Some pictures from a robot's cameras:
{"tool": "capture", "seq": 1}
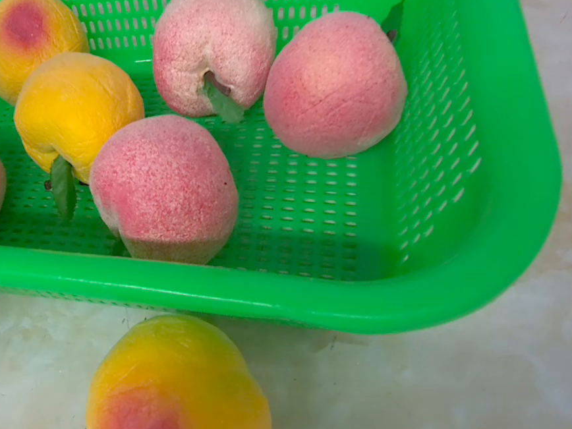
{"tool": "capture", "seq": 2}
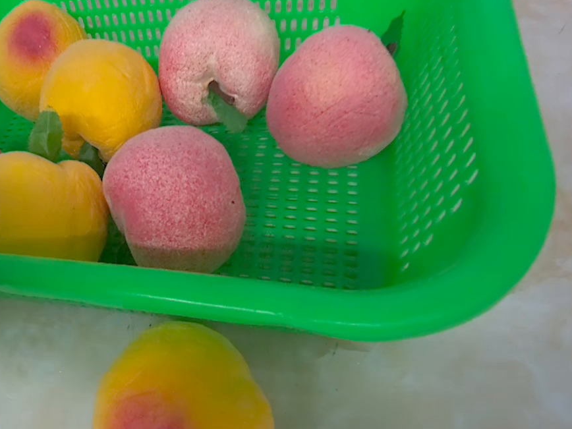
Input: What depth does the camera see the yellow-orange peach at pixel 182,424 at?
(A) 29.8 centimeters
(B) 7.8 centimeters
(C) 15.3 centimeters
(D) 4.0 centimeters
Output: C
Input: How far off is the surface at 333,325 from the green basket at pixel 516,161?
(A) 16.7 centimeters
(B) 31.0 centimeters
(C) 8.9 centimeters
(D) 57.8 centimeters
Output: C
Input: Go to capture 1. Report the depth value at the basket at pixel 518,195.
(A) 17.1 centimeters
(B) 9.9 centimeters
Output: A
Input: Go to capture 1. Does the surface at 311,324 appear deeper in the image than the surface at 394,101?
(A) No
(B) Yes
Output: A
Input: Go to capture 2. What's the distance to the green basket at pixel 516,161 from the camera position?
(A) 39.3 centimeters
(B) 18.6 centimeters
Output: B
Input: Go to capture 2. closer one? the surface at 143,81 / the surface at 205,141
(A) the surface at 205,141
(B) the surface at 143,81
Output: A
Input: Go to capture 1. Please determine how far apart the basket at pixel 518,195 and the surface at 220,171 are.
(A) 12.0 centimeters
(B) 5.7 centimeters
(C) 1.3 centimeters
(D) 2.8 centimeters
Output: A
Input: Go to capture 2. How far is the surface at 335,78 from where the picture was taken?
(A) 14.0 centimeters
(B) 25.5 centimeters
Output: B
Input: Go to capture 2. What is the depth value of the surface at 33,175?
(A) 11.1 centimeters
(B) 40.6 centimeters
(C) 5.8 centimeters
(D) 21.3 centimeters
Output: D
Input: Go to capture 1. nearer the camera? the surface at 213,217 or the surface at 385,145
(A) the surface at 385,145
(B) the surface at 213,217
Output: B
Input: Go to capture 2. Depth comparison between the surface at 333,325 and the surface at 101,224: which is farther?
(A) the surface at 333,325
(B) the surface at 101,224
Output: B
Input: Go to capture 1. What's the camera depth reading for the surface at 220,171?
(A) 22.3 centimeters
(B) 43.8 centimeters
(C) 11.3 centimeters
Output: A
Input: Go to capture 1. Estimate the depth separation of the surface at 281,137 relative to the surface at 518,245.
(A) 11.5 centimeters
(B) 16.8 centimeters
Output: A
